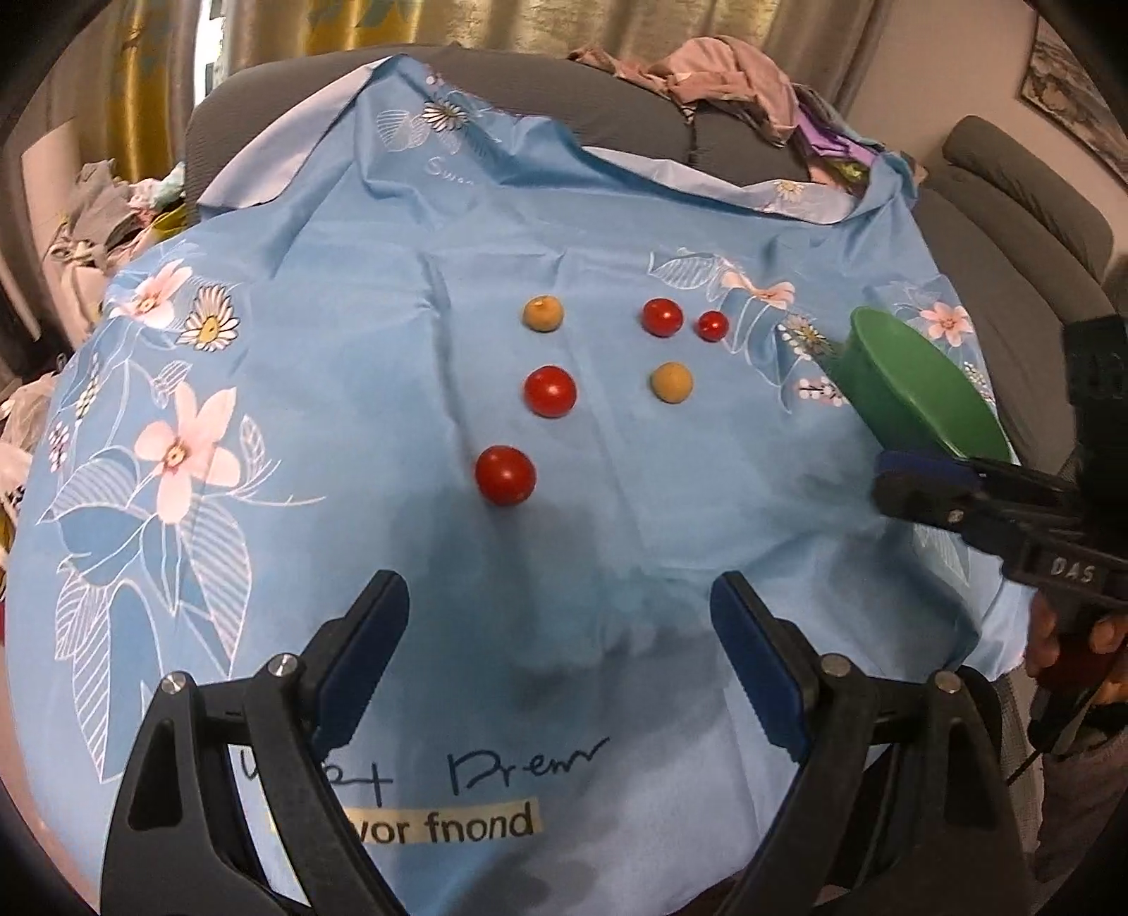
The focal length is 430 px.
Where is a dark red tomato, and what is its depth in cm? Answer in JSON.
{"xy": [503, 472], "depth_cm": 18.7}
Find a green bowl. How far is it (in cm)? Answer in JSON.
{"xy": [934, 395], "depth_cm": 32.4}
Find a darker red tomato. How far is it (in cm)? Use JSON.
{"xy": [663, 319], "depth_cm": 30.3}
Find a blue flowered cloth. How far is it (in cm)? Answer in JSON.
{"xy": [276, 415], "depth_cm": 19.4}
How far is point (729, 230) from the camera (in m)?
0.532
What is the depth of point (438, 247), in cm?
28.7
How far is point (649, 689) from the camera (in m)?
0.136
